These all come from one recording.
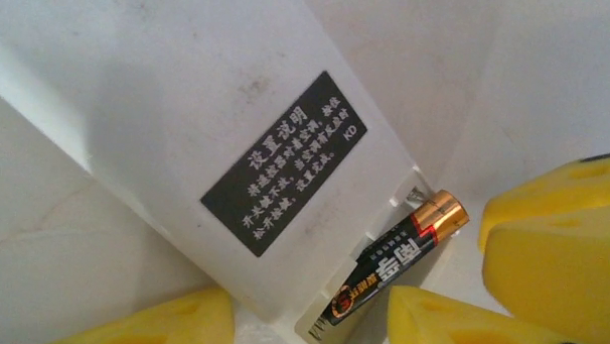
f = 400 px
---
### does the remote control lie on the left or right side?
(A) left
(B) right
A

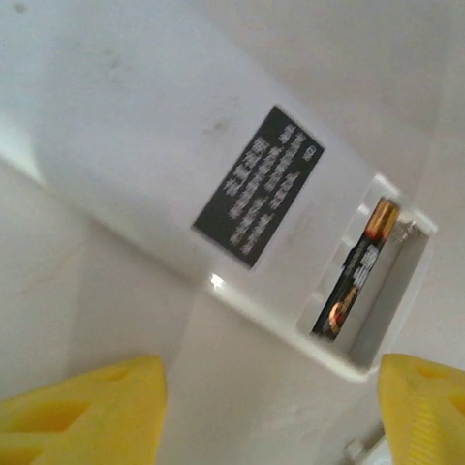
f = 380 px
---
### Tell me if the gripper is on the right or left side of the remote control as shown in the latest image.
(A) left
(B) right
B

